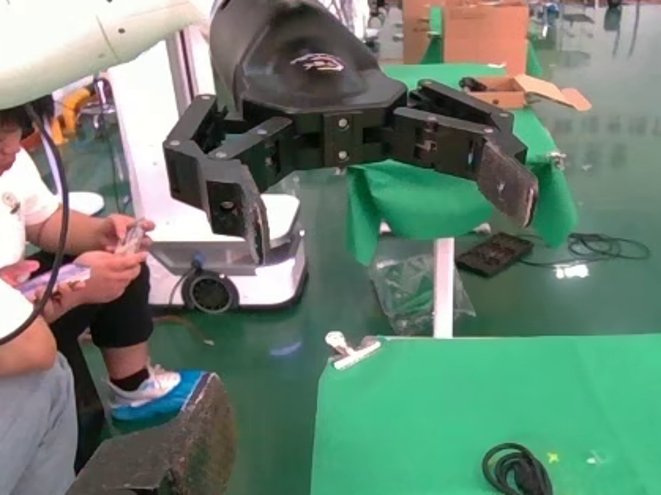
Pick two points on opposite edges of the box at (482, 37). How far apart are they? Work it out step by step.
Actual size: about 28.0 cm
Edges: (445, 37), (527, 37)
Apparent size = 527 - 445 = 82 px
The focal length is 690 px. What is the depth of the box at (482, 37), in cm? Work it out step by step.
Depth = focal length * actual size / apparent size = 690 * 28.0 / 82 = 235.6 cm
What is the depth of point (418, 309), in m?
1.34
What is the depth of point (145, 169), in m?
1.81
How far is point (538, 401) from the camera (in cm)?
80.0
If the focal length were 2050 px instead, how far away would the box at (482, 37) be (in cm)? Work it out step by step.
Depth = focal length * actual size / apparent size = 2050 * 28.0 / 82 = 700.0 cm
